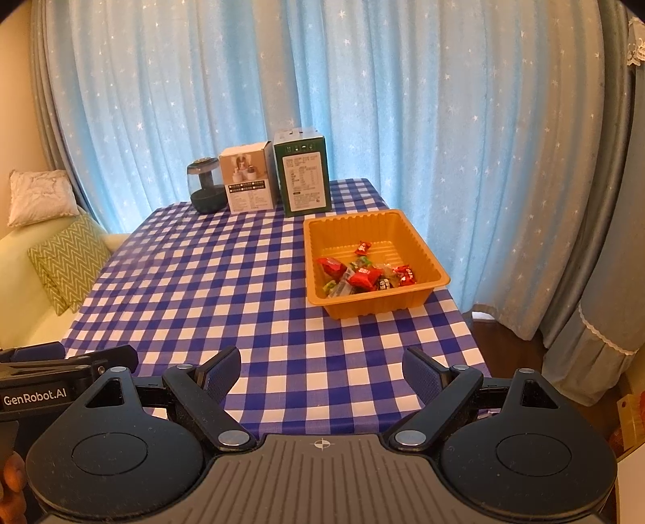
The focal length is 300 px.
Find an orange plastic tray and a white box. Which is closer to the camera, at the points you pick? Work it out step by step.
Orange plastic tray: at (423, 249), depth ≈ 50.4 cm
White box: at (248, 181), depth ≈ 80.9 cm
Compare the depths: 50.4 < 80.9
Answer: orange plastic tray
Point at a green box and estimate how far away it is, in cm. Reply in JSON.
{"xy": [303, 173], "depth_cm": 72.7}
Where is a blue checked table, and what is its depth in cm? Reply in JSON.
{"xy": [202, 290], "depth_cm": 58.1}
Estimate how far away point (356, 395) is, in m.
0.368
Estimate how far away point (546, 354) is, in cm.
111.8
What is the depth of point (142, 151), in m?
1.097
